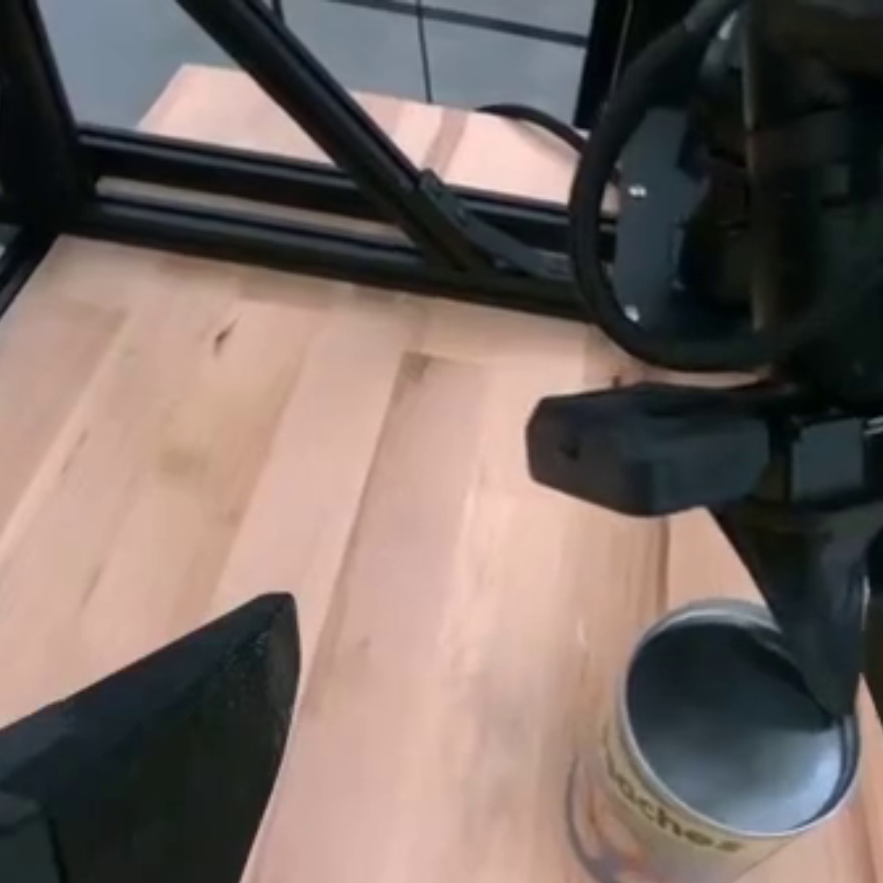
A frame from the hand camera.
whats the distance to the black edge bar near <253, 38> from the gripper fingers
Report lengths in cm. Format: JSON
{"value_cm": 34.9}

